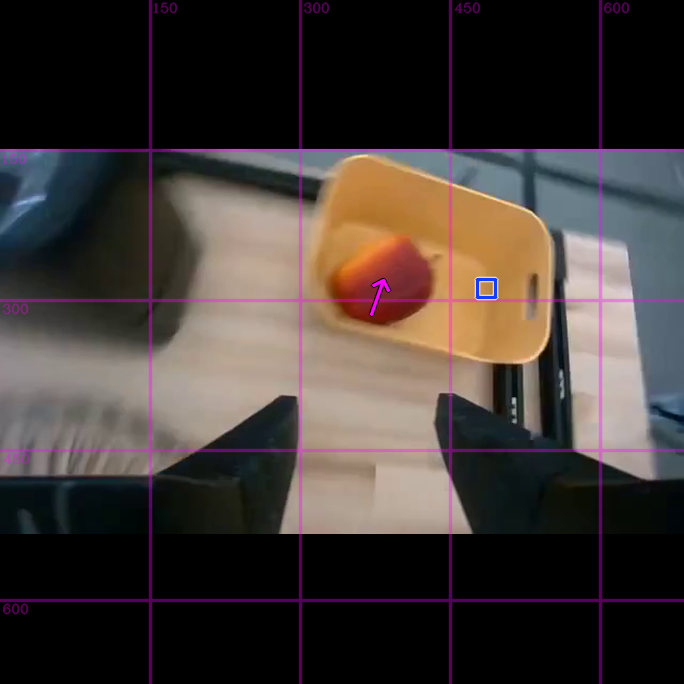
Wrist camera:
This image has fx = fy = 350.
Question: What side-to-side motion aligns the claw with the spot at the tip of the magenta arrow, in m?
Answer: 0.025 metres to the right

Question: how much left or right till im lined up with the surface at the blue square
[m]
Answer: 0.142 metres to the right

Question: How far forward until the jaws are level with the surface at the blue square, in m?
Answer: 0.260 metres

